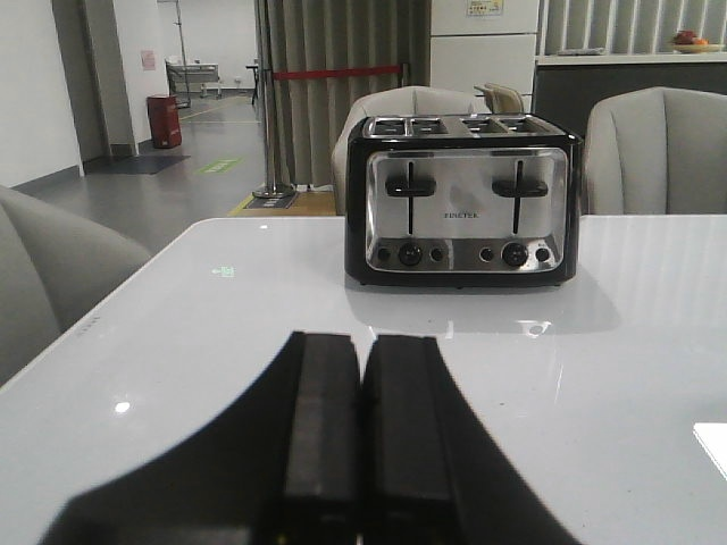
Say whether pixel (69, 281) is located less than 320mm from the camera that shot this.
Nope

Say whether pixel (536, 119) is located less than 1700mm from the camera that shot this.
Yep

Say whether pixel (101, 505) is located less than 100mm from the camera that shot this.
Yep

